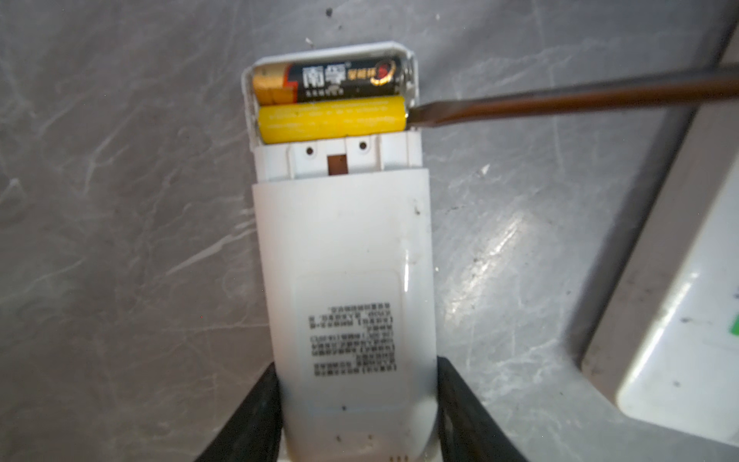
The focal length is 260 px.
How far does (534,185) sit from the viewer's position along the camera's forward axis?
86mm

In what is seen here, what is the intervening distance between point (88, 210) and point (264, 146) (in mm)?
83

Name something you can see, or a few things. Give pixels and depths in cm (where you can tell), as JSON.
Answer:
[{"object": "black-and-gold battery", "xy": [340, 78], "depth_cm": 7.4}, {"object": "yellow battery", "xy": [332, 118], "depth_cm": 7.4}, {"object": "remote control", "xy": [343, 247]}]

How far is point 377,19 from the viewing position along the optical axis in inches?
3.17

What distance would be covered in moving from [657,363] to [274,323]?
11.7 cm

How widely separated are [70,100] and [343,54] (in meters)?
0.101

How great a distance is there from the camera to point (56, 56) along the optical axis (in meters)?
0.090

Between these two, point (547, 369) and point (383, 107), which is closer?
point (383, 107)

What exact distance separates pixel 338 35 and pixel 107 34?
7.9cm

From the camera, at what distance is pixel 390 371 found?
0.260 ft

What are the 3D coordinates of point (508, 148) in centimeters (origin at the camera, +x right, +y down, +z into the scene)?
(4.8, -2.4, 8.4)

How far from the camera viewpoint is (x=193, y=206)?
3.83 inches

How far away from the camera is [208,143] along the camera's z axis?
0.092m

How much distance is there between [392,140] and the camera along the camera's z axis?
74 mm

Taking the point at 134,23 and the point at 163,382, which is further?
the point at 163,382

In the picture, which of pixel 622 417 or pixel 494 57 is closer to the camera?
pixel 494 57

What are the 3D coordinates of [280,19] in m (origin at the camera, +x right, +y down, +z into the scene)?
(-0.026, -0.062, 0.083)

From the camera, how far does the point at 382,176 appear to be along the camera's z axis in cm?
7.3
